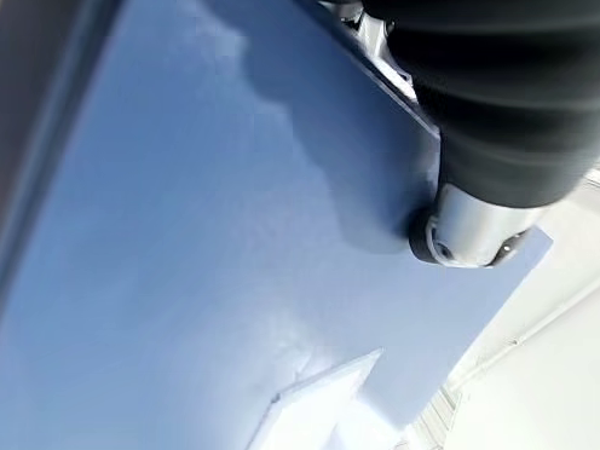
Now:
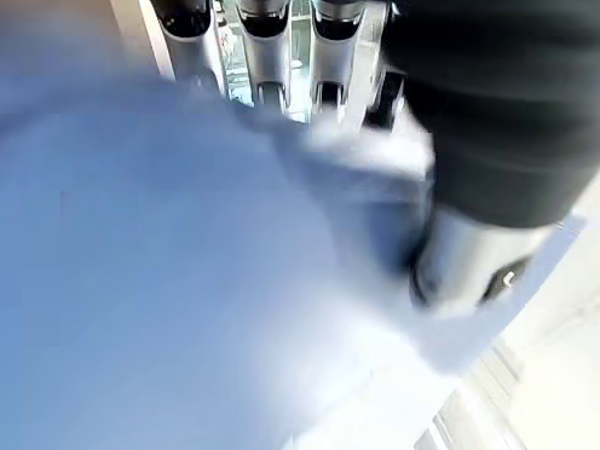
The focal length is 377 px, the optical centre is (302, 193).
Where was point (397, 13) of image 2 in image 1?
on the gripper
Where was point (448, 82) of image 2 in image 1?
on the gripper
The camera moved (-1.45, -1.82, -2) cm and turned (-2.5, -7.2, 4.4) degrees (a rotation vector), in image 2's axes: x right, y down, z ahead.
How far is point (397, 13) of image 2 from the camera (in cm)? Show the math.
In image 1: it moves with the camera, so can't triangulate
Depth by eye ≈ 5.8 cm
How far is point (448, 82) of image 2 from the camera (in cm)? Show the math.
In image 1: it moves with the camera, so can't triangulate
Depth by eye ≈ 5.6 cm
